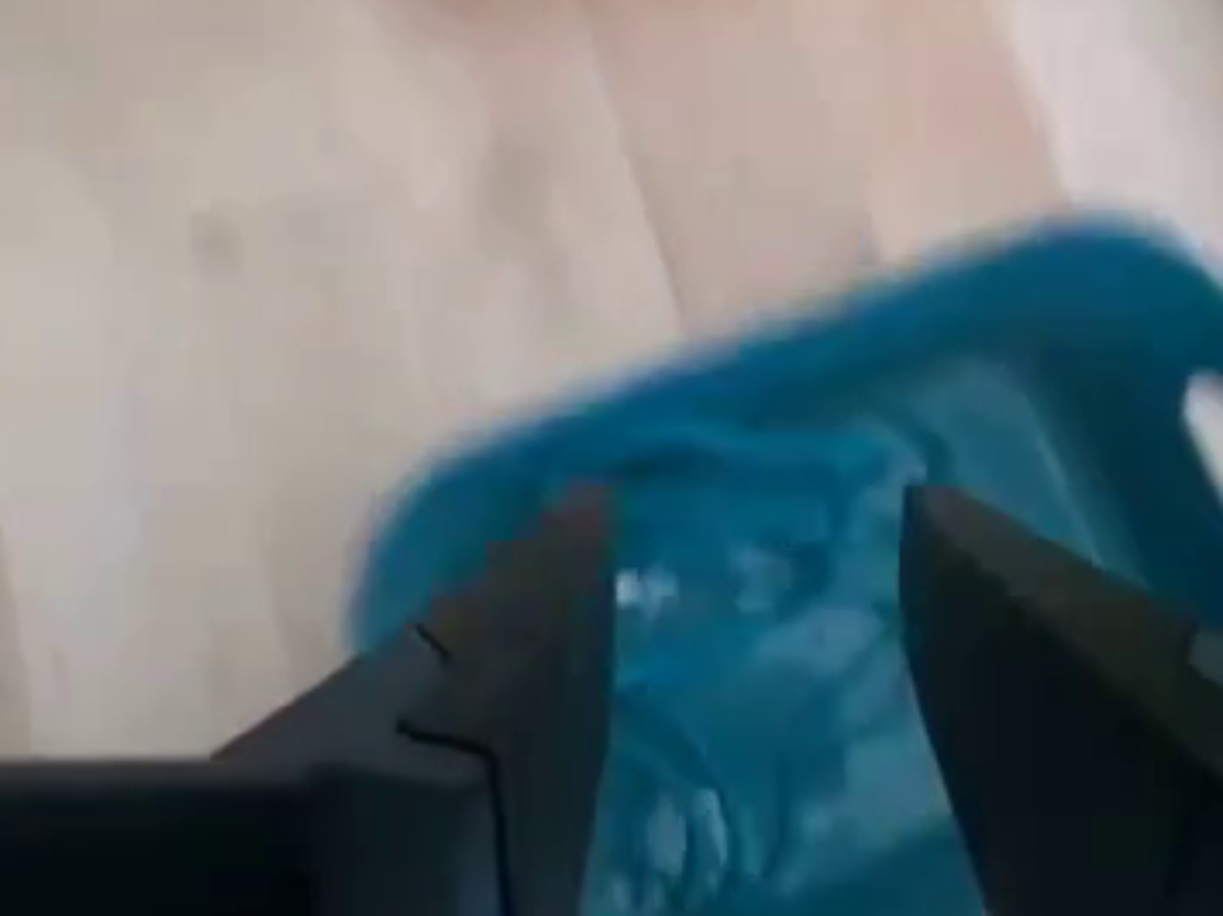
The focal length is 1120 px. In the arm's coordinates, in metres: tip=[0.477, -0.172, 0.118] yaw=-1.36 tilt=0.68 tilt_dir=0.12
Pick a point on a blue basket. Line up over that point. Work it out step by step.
Blue basket: at (818, 618)
Spot straight below the gripper: (673, 616)
Offset right in the picture ≈ 0.029 m
Offset up in the picture ≈ 0.000 m
Picture right, in the arm's axes = (cos(yaw), sin(yaw)) = (cos(-1.36), sin(-1.36)) = (0.209, -0.978)
Picture up, in the arm's axes = (-sin(yaw), cos(yaw)) = (0.978, 0.209)
Move = offset right × picture right + offset up × picture up = 0.029 × (0.209, -0.978) + 0.000 × (0.978, 0.209) = (0.006, -0.028) m
Target = tip + move = (0.477, -0.172) + (0.006, -0.028) = (0.483, -0.200) m
Distance to move = √(0.006² + (-0.028)²) = 0.029 m
Lined up already (within 0.02 m)? 0.029 ≥ 0.02, so no
